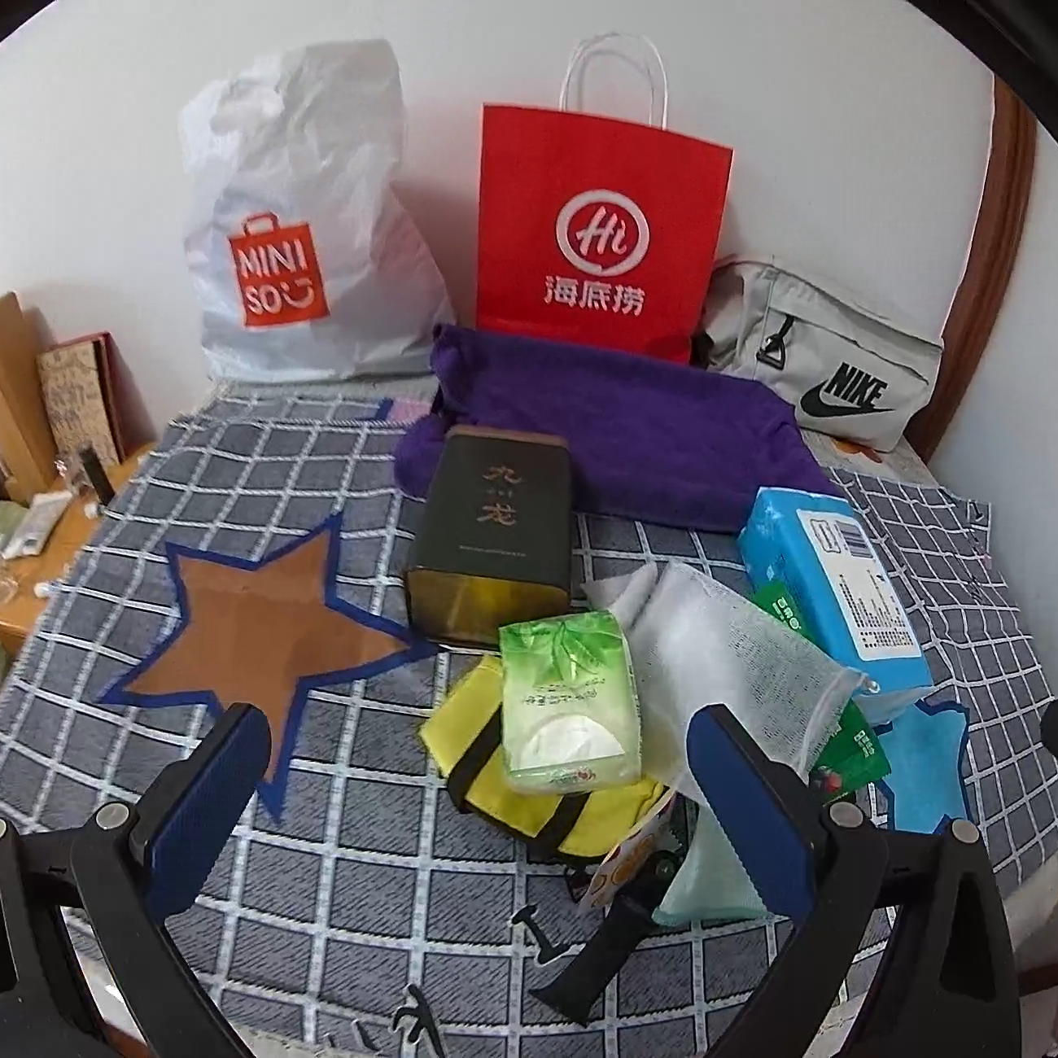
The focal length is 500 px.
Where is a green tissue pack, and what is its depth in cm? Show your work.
Position in the image: (566, 700)
Endpoints: (501, 711), (637, 696)
Apparent size = √((637 − 501)² + (711 − 696)²) = 137 px
True size ≈ 5.6 cm
Distance = focal length × true size / apparent size = 500 × 5.6 / 137 = 20.4 cm
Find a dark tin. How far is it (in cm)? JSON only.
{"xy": [492, 529], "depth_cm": 24.3}
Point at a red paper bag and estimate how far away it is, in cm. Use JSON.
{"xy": [598, 236], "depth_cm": 37.2}
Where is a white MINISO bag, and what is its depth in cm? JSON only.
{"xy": [301, 236], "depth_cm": 30.6}
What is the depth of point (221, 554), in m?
0.296
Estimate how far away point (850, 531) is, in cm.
27.0
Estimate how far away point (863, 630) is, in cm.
21.9
